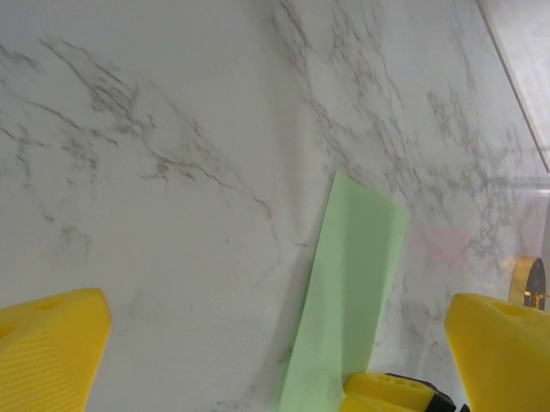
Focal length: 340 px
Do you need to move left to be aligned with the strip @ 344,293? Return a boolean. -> False
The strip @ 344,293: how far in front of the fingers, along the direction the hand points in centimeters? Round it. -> The approach depth from the fingertips to the strip @ 344,293 is about 12 cm.
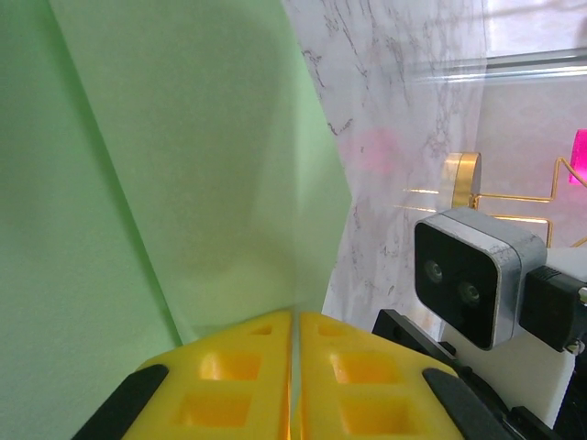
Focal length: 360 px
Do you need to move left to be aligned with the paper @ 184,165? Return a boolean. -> True
